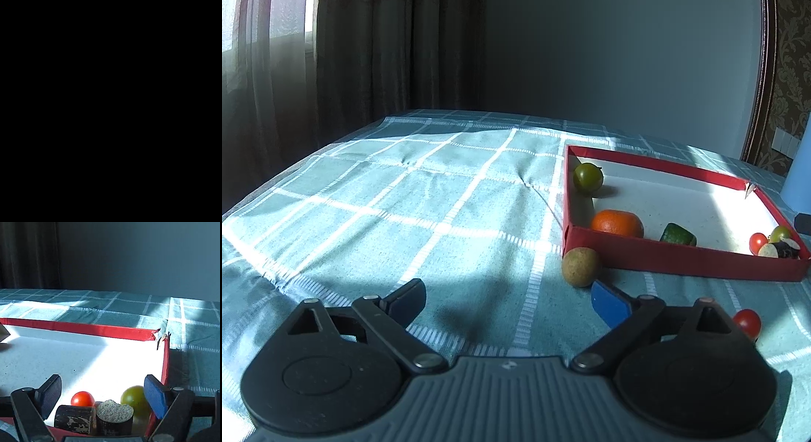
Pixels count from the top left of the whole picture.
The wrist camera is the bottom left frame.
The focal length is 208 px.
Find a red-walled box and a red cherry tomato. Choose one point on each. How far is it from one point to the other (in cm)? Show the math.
Red-walled box: pixel (77, 328), depth ~ 34.0 cm
Red cherry tomato: pixel (82, 399), depth ~ 20.6 cm
Offset across the image ~ 7.7 cm
Depth offset = 34.0 - 20.6 = 13.4 cm
Distance = sqrt(offset across the image**2 + depth offset**2) = sqrt(7.7**2 + 13.4**2) = 15.5 cm
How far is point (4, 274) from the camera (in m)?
1.041
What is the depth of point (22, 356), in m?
0.312
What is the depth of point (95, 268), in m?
1.244
